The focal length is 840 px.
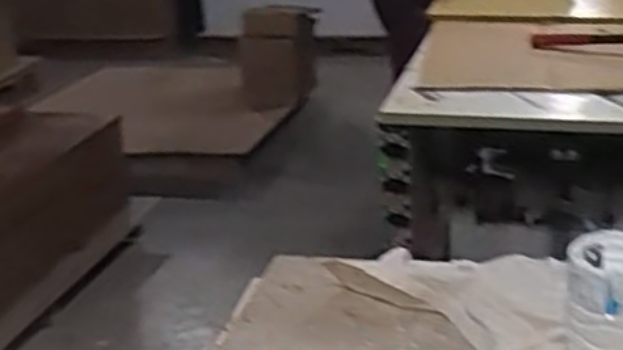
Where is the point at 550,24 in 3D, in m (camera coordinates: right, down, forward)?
(0.492, -0.313, 1.686)

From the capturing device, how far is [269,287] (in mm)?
775

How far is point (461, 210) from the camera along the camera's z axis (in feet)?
5.503

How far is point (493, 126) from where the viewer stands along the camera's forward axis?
125.3cm

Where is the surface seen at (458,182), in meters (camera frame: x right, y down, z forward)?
(0.299, 0.016, 1.687)

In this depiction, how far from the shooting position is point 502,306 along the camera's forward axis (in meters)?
0.665

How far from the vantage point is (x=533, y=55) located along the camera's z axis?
1.485m

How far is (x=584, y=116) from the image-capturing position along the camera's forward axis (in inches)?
47.54

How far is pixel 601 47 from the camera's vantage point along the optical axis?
1.488 m

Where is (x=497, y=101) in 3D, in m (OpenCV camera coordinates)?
(0.290, -0.115, 1.286)

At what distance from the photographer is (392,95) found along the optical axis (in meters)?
1.339

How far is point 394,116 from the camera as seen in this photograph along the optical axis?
1308 mm
